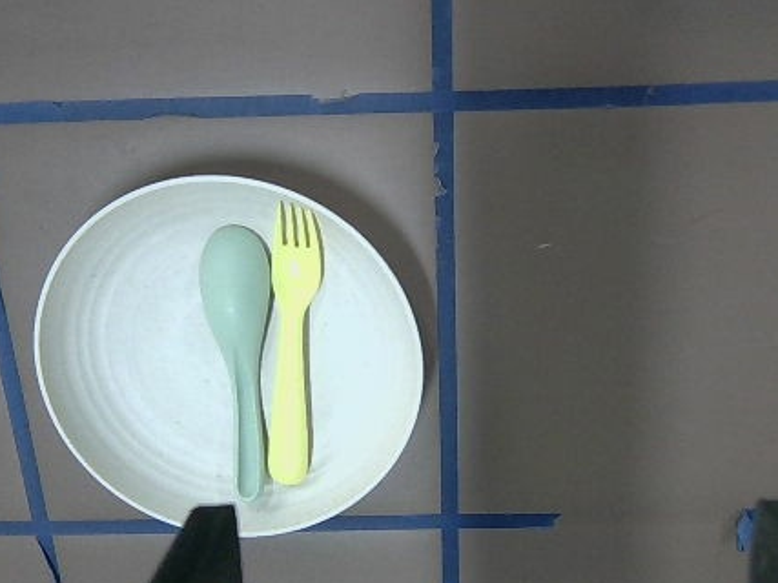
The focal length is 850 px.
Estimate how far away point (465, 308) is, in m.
0.453
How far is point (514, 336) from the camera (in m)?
0.457
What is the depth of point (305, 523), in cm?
46.7
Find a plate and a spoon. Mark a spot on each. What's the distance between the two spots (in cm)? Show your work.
Plate: pixel (132, 372), depth ≈ 46.2 cm
Spoon: pixel (232, 266), depth ≈ 43.2 cm
Difference in the image plane ≈ 8.3 cm
Depth difference = 46.2 - 43.2 = 3.0 cm
Total distance = √(difference in the image plane² + depth difference²) = √(8.3² + 3.0²) = 8.8 cm
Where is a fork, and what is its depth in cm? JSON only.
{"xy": [297, 261], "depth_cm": 43.2}
